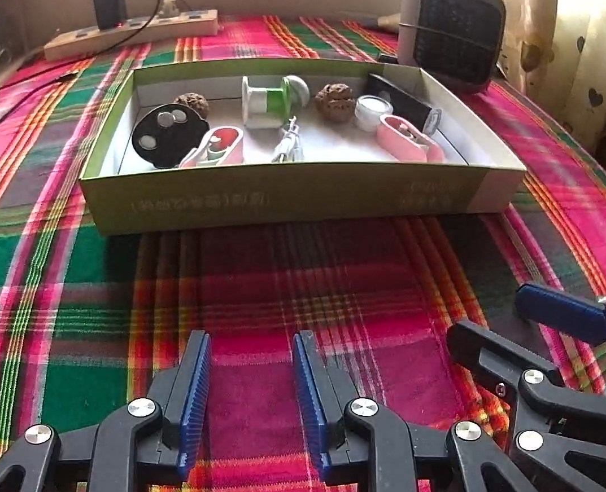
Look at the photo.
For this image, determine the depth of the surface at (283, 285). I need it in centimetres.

That's 14.7 centimetres.

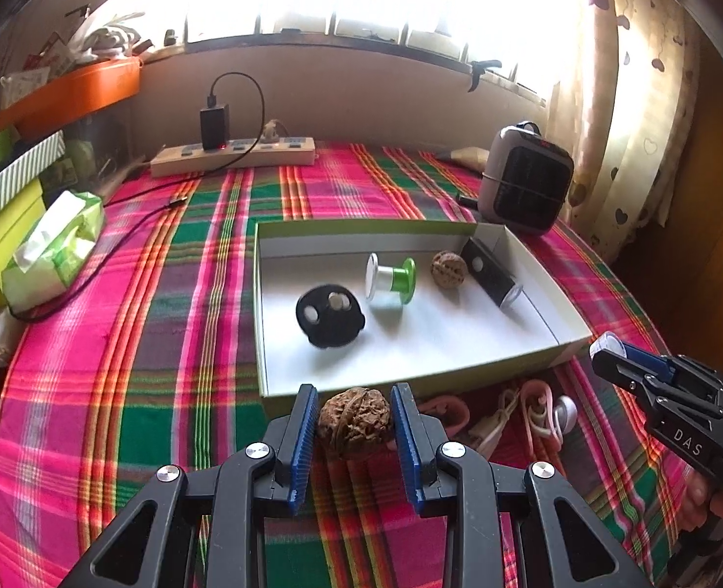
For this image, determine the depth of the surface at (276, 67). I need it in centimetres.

That's 41.5 centimetres.

